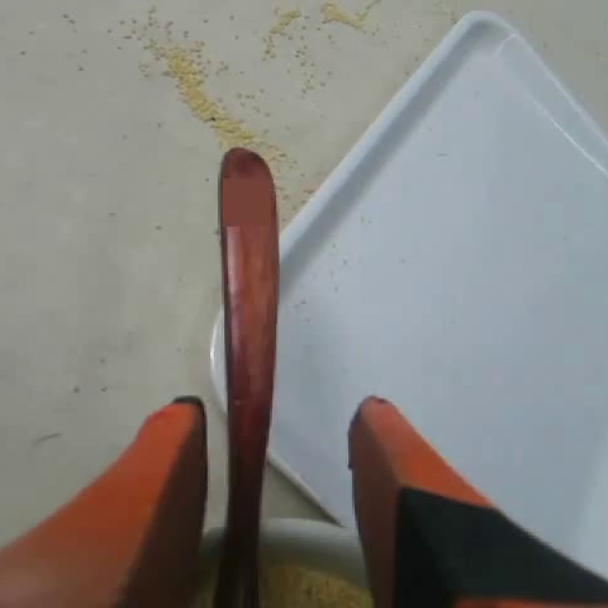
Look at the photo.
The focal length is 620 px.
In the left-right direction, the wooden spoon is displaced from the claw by 0.3 in to the left.
